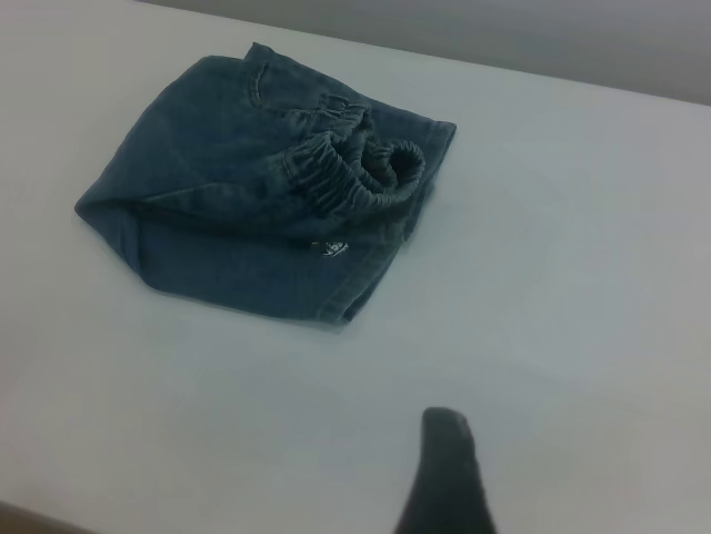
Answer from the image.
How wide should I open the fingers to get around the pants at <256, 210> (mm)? Approximately 257 mm.
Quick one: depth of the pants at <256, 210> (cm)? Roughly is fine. Maybe 54 cm.
